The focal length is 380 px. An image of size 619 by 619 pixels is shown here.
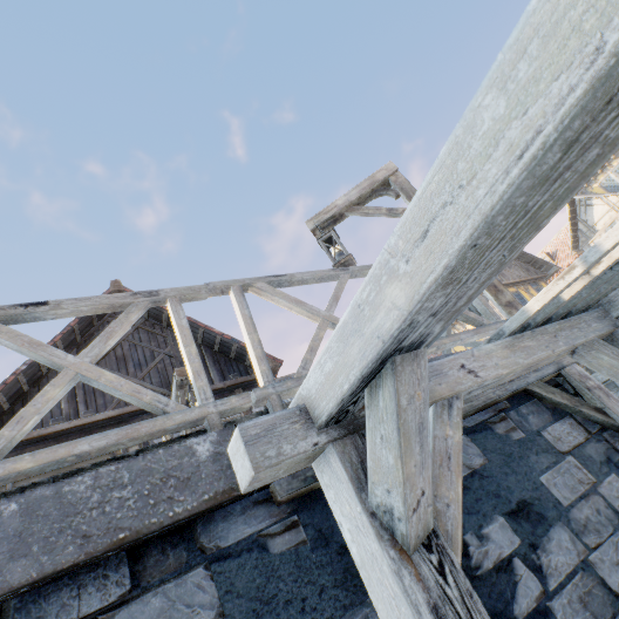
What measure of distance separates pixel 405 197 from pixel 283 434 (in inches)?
172

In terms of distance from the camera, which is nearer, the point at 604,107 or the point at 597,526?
the point at 604,107

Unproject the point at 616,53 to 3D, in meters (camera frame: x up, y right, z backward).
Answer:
(0.38, 0.45, -0.54)

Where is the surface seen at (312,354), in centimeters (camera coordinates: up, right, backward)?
(-34, 2, -279)

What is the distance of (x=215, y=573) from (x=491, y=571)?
156 centimetres

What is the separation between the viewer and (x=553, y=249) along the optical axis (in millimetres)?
29286

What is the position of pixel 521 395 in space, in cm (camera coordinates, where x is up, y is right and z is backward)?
(-78, 192, -335)

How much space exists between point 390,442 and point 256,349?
1548mm

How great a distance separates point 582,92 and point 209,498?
6.81 ft

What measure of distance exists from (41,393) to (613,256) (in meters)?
3.17

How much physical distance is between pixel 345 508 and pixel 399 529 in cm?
24

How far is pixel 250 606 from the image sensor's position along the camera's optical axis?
1775 mm

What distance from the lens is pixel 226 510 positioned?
6.81ft

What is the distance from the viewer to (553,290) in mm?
1997

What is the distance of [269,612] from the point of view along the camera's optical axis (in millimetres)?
1774

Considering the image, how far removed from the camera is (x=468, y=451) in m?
2.74

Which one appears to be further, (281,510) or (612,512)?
(612,512)

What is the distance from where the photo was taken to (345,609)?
6.07ft

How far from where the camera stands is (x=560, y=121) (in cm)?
62

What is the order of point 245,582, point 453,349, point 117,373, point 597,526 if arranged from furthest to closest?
1. point 453,349
2. point 117,373
3. point 597,526
4. point 245,582

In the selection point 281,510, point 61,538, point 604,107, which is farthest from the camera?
point 281,510

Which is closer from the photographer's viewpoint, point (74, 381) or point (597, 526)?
point (74, 381)

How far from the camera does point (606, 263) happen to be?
6.59 feet
